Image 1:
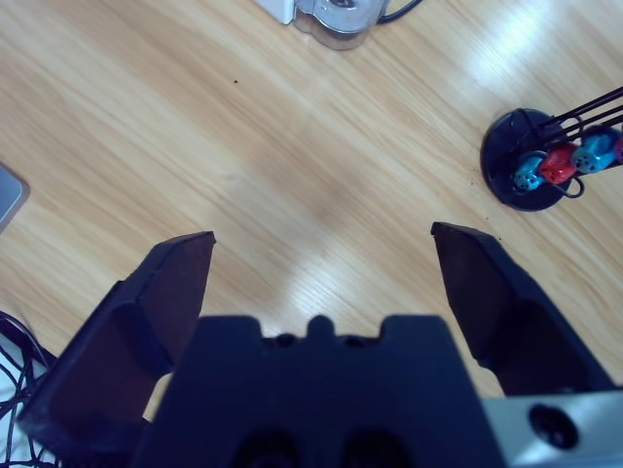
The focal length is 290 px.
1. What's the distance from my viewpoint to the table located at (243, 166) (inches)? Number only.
11.0
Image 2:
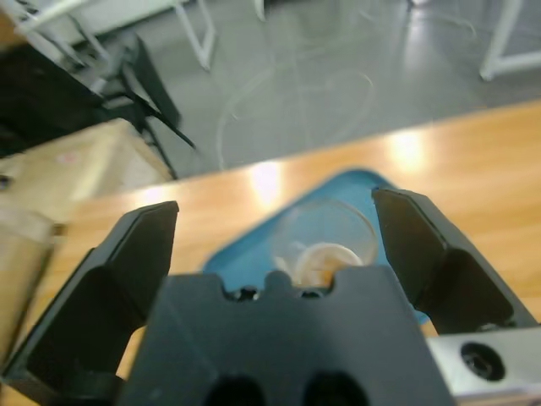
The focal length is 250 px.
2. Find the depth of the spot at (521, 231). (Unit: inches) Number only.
8.8
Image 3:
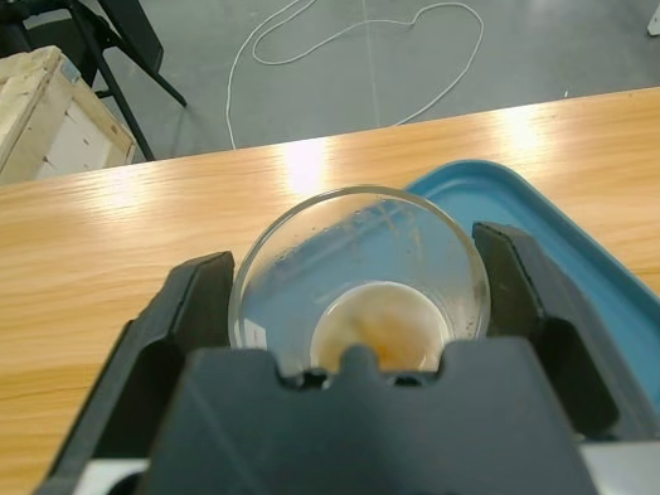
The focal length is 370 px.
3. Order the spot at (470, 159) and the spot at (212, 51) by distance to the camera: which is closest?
spot at (470, 159)
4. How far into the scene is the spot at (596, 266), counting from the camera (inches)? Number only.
7.2
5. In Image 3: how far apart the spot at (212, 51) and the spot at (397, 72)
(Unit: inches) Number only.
35.3
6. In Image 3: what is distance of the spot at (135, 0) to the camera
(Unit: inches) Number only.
47.0
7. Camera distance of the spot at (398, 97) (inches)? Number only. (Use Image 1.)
11.8
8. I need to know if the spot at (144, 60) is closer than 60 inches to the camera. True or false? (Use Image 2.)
true
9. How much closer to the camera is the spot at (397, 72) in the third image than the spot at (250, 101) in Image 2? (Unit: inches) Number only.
15.3
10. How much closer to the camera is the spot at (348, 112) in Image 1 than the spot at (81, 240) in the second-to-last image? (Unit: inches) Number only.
2.8
